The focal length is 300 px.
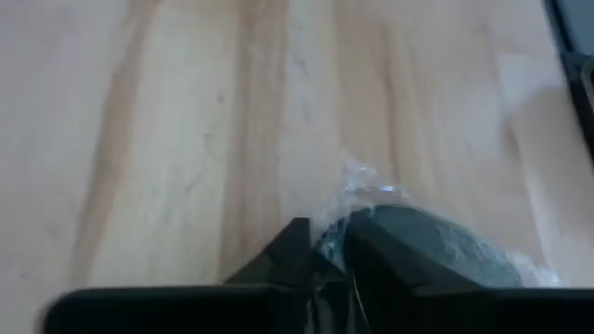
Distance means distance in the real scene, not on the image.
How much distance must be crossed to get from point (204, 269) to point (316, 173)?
0.178 feet

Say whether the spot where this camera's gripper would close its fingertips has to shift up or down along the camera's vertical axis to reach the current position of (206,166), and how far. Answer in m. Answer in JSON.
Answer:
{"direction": "up", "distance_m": 0.020}

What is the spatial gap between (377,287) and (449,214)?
67mm

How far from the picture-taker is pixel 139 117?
0.375 ft

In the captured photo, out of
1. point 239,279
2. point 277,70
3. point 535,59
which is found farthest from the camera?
point 535,59

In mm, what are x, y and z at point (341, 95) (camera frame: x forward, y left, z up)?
(133, -18, 33)

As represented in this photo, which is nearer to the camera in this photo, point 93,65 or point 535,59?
point 93,65

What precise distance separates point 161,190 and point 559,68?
0.214 meters

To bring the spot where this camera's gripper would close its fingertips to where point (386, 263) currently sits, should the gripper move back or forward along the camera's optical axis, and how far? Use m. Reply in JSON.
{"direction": "back", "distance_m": 0.040}

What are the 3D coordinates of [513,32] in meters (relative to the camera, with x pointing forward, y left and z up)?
(0.168, -0.121, 0.078)

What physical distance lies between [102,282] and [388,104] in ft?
0.426

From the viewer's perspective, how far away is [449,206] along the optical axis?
0.128m

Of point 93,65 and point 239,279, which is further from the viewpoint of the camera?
point 93,65

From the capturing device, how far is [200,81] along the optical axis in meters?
0.123

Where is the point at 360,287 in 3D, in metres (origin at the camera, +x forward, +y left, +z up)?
(0.091, -0.019, -0.036)

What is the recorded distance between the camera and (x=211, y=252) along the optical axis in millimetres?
106

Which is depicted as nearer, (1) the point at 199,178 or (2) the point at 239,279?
(2) the point at 239,279

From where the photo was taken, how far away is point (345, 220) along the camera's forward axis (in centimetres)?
10.9

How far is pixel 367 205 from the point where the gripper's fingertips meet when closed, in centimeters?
2.0

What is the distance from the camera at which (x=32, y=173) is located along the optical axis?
0.102m

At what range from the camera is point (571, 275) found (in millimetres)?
132

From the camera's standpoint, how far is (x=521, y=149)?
14.4cm

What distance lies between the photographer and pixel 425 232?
0.116m

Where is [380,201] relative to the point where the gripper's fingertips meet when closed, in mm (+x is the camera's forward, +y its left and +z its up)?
(11, -22, 6)

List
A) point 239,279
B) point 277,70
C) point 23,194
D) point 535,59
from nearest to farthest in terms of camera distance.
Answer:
point 239,279, point 23,194, point 277,70, point 535,59

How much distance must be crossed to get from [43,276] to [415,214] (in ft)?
0.426

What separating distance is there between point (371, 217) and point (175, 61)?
0.100 meters
